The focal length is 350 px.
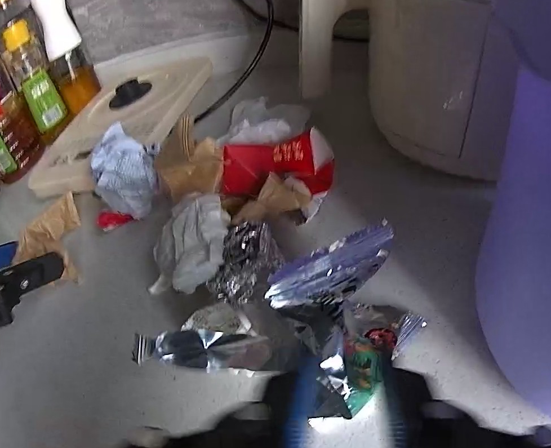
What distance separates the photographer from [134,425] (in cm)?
15.7

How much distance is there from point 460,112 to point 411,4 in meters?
0.07

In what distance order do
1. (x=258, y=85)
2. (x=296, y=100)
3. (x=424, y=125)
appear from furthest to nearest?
(x=258, y=85), (x=296, y=100), (x=424, y=125)

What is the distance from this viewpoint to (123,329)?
0.20 metres

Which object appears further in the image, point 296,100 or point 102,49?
point 102,49

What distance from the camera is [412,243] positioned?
19.9cm

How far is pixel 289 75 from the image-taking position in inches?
14.94

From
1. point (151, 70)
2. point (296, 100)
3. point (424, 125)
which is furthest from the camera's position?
point (151, 70)

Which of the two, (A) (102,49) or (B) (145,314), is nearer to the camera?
(B) (145,314)

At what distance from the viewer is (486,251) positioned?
14.2 cm

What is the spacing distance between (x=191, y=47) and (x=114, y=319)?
0.35 m

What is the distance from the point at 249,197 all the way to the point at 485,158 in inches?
6.34

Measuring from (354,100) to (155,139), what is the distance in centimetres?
19.0

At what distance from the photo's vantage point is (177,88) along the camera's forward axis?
0.35 metres

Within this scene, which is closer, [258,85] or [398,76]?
[398,76]

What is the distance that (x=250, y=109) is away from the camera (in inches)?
12.05

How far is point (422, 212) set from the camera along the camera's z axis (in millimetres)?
214

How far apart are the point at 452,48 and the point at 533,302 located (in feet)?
0.47

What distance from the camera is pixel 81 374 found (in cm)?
18.2

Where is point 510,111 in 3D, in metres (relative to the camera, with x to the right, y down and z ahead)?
(0.136, -0.072, 0.166)

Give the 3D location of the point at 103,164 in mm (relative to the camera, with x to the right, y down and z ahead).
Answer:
(-122, -43, 220)

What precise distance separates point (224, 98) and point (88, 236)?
0.18 m

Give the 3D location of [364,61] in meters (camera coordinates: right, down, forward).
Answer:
(0.097, -0.195, 0.370)
